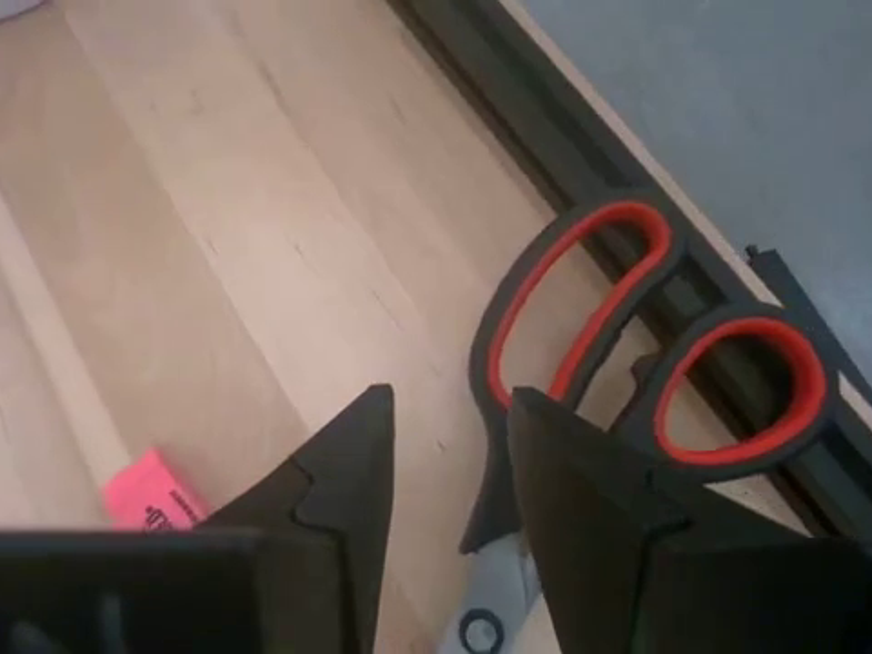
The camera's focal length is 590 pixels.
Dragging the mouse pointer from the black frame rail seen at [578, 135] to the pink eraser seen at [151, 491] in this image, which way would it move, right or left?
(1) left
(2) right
(1)
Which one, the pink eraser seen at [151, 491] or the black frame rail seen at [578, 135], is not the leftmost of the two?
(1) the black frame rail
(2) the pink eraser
(1)
